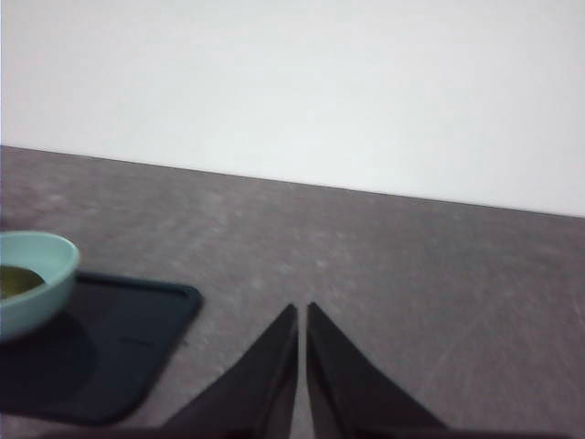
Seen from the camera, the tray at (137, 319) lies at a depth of 36.8 cm.
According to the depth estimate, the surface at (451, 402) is 31.2 cm from the camera.
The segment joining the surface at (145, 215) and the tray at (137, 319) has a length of 23.4 cm.
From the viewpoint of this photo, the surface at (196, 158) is 75.4 cm away.
